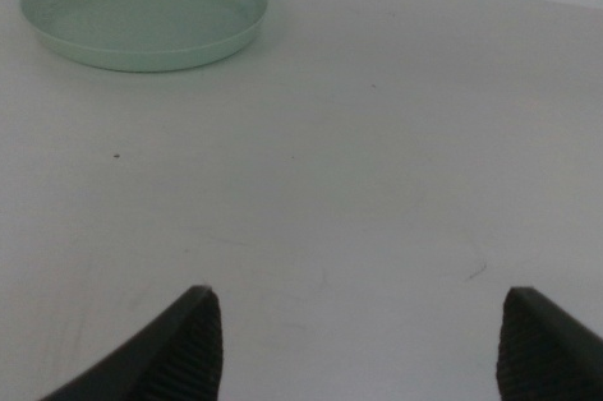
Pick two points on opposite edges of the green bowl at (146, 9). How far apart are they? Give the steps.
Actual size ~ 18.0 cm
Edge pixels: (22, 12), (265, 12)
Size in the image = 265 - 22 = 243 px
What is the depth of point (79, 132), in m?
0.35
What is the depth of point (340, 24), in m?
0.51
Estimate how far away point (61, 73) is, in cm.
39.7
